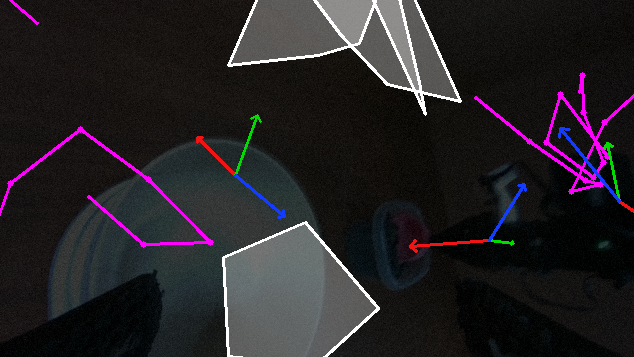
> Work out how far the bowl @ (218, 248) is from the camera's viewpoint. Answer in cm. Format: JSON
{"value_cm": 26}
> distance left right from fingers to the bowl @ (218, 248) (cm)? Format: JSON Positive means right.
{"right_cm": -8}
